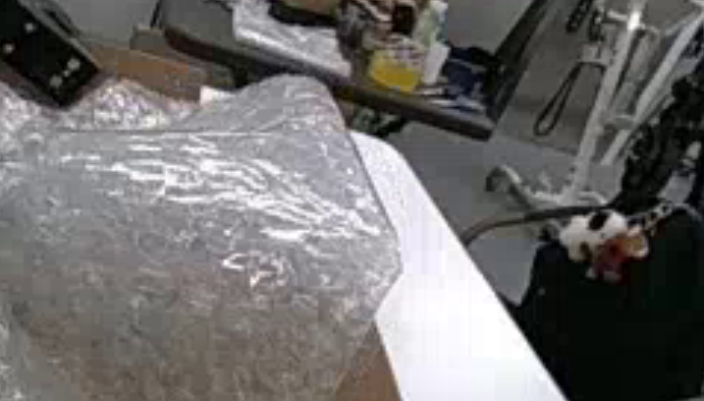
[request] Between the surface at (x=475, y=178) and the surface at (x=319, y=33), which is further from where the shot was taken?
[reply] the surface at (x=475, y=178)
[request] How far apart are the surface at (x=519, y=10) and the surface at (x=319, y=33) in real space, point to point? I need it in m. Round it.
[reply] 4.5 m
[request] Estimate the camera's range to the surface at (x=413, y=293). I need it in m. Round it.
[reply] 0.5 m
[request] How far is the surface at (x=490, y=249) from where the picture was taken? I need it in m. Round it.
[reply] 2.9 m
